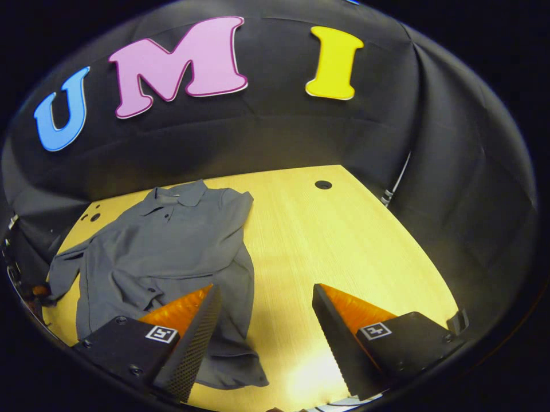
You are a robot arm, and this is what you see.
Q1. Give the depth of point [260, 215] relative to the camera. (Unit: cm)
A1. 45.2 centimetres or so.

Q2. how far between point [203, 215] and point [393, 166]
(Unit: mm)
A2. The distance is about 761 millimetres.

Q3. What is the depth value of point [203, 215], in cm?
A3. It's 45.7 centimetres away.

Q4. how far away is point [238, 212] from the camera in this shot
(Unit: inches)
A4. I'd estimate 15.5 inches.

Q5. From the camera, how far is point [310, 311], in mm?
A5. The depth is 244 millimetres.

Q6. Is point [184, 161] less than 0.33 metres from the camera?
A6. no

